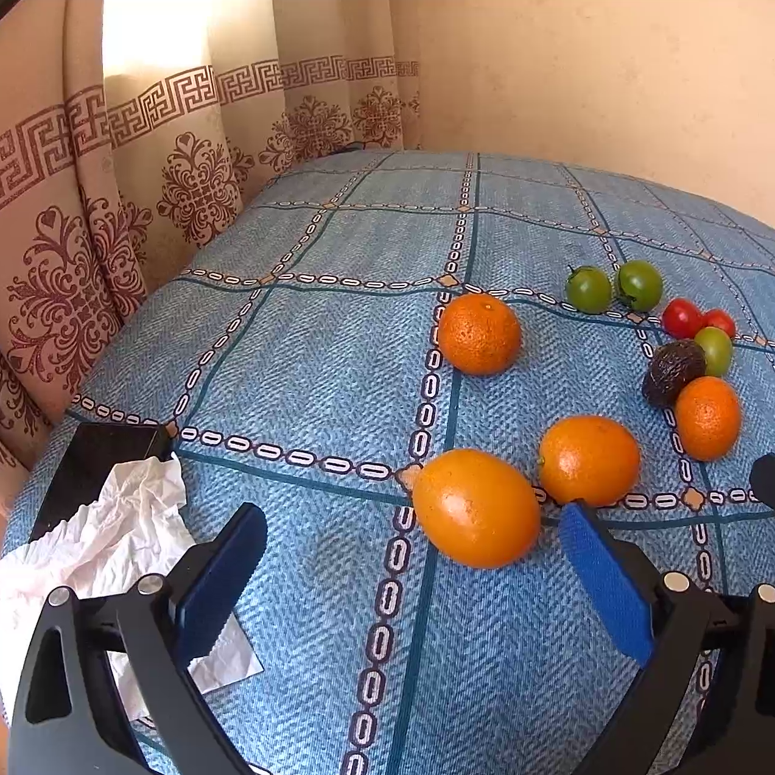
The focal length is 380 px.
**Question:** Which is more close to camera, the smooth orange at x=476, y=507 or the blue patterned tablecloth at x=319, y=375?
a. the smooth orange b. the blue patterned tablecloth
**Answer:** a

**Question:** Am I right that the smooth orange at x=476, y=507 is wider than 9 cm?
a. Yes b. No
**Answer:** b

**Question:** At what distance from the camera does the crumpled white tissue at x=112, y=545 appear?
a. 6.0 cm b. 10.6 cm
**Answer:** b

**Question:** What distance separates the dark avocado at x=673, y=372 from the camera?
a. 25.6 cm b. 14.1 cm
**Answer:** b

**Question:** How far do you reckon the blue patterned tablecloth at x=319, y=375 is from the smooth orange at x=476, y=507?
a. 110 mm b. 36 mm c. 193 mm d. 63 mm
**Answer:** a

